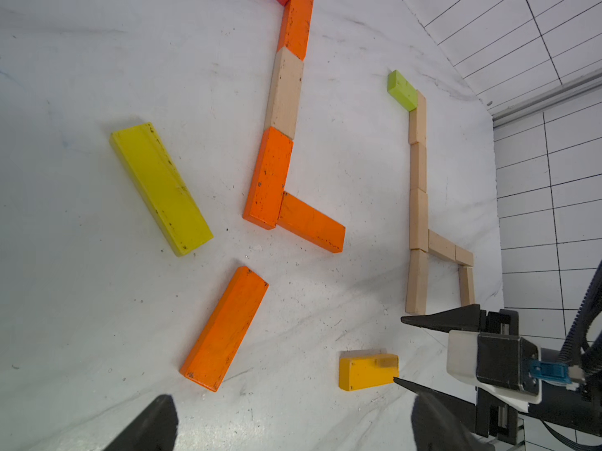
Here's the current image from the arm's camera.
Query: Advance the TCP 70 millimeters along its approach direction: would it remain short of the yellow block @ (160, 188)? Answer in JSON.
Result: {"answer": true}
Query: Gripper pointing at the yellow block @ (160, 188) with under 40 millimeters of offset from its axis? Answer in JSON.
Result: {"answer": false}
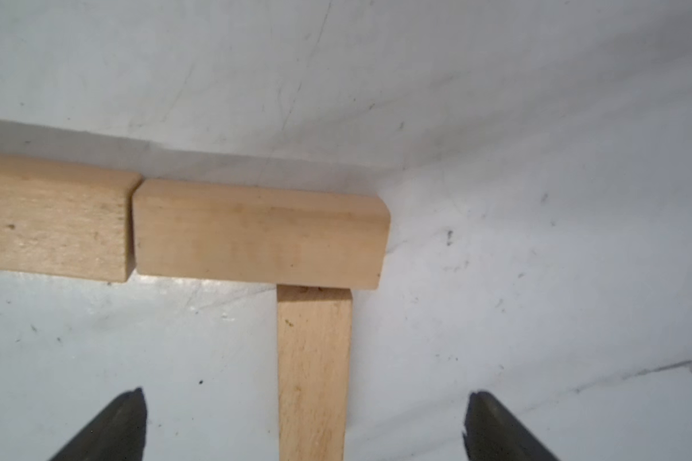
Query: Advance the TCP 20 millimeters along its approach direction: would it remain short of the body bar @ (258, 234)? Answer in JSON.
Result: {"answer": true}
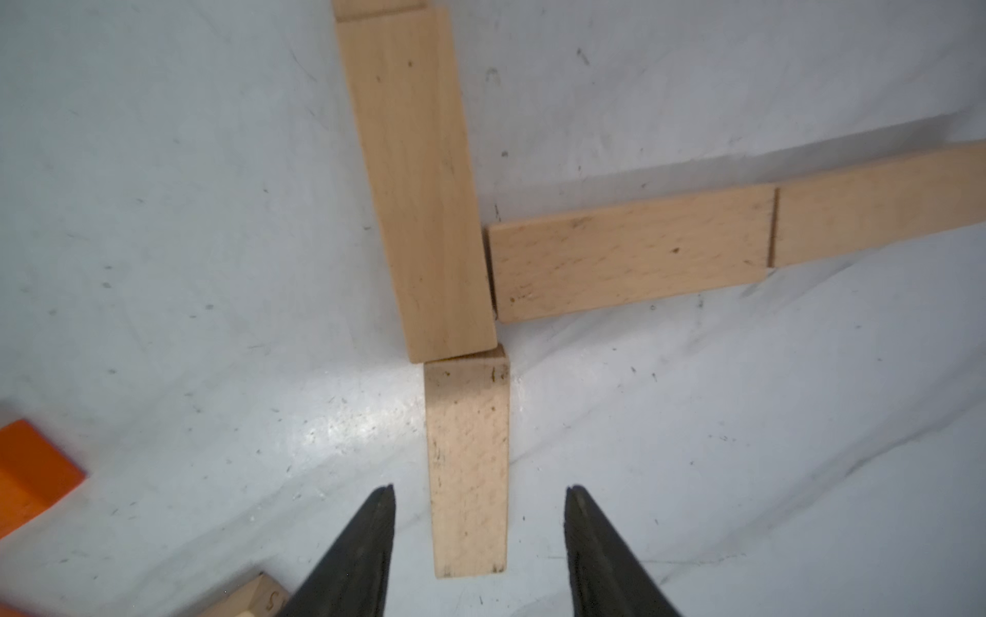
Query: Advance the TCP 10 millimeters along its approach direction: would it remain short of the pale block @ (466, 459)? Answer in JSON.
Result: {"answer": true}
